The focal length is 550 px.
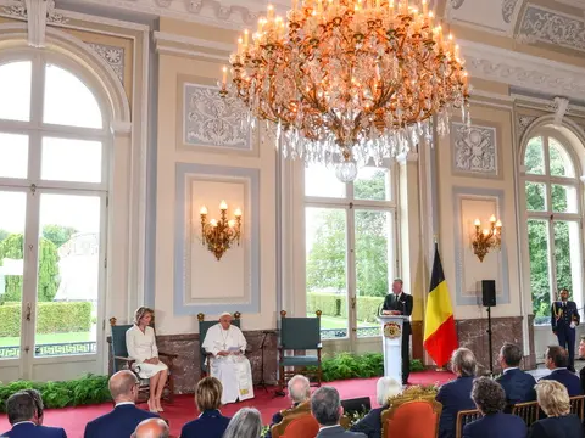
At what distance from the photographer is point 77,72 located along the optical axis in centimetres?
670

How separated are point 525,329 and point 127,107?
701 centimetres

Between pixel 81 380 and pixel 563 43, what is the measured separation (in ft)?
31.8

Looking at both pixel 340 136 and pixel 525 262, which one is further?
pixel 525 262

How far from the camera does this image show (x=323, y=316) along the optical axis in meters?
7.90

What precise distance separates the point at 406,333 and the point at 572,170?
18.1ft

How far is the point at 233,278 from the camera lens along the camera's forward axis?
6913mm

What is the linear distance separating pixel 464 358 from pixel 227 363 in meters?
3.29

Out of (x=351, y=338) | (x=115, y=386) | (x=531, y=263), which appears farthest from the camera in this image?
(x=531, y=263)

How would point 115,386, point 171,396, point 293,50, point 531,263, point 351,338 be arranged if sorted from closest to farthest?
point 115,386, point 293,50, point 171,396, point 351,338, point 531,263

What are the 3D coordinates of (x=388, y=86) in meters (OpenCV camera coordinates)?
(0.79, -1.09, 4.54)

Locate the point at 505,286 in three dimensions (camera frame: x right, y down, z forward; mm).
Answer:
(3373, 1075, 8833)

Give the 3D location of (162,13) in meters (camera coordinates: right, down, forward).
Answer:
(-1.67, -2.64, 6.93)

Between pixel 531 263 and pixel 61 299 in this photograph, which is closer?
pixel 61 299

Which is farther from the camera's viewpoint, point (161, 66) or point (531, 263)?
point (531, 263)

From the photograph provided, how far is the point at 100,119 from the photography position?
6868mm

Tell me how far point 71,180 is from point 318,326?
362cm

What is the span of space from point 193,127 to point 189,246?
1.53 m

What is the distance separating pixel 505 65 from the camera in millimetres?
9240

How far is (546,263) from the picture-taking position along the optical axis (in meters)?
10.0

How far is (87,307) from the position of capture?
6541 mm

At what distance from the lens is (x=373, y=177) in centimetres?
865

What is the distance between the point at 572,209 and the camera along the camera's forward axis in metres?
10.5
